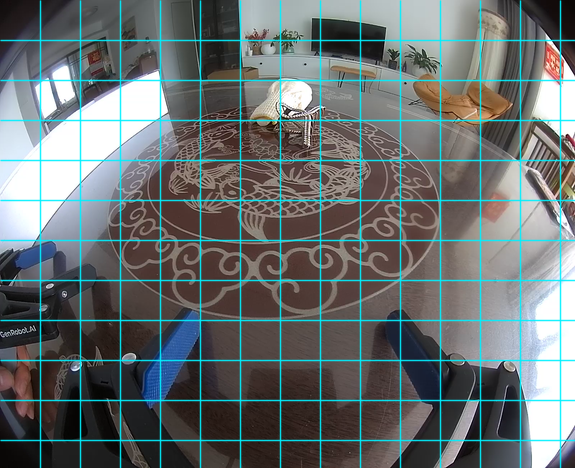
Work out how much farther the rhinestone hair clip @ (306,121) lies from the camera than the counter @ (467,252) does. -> 7.4 cm
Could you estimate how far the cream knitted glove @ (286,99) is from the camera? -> 24.2 cm
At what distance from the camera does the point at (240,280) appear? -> 13.0 cm
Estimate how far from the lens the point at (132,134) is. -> 28.4 cm
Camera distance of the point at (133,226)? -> 15.8 cm
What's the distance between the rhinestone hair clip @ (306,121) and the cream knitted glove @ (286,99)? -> 6.4 cm
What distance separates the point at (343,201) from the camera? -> 17.1 cm
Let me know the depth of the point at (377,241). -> 14.7 cm
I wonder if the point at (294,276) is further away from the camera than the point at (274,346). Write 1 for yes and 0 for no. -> 1
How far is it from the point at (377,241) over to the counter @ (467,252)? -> 8.7 cm
